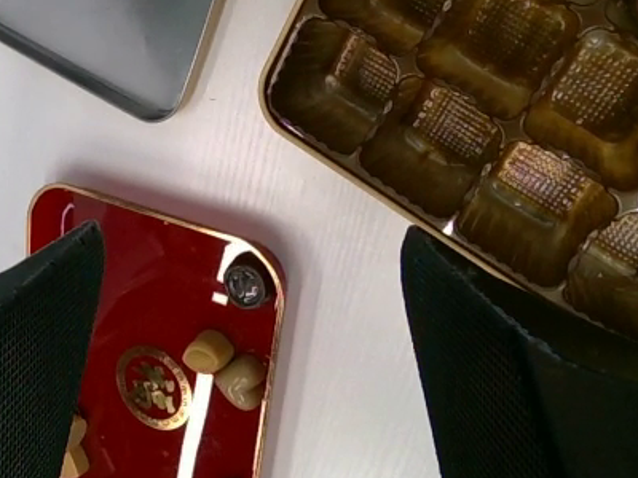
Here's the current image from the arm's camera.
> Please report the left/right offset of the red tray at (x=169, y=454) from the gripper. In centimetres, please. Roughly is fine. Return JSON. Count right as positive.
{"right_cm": -5}
